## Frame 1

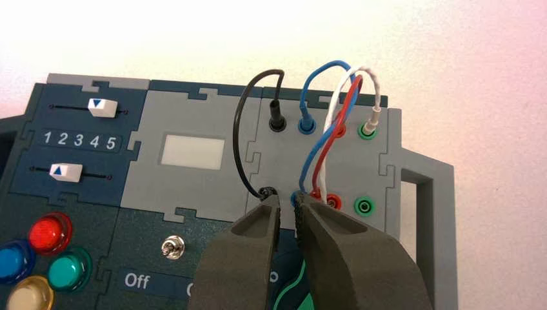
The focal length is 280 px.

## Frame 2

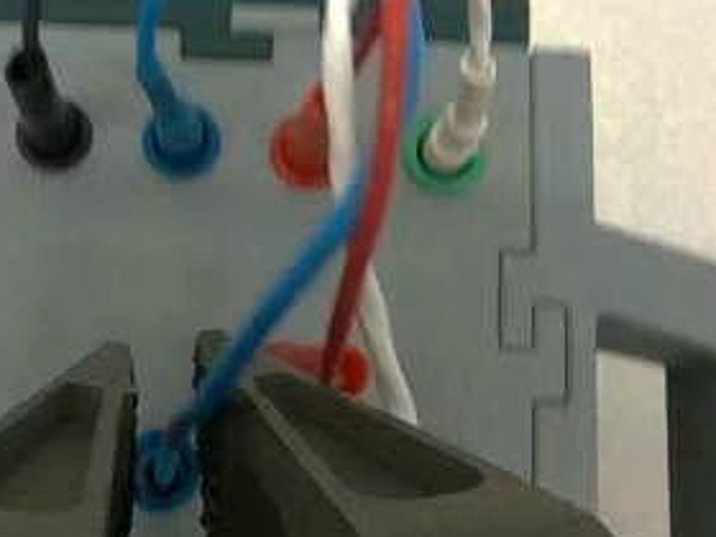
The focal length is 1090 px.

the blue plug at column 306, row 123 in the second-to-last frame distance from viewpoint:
198 millimeters
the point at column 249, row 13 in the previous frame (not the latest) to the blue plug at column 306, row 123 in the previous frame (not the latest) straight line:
217 millimeters
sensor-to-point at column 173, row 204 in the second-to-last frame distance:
206 millimeters
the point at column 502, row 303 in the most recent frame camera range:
191 millimeters
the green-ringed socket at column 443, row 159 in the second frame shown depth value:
188 millimeters
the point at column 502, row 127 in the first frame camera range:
278 millimeters
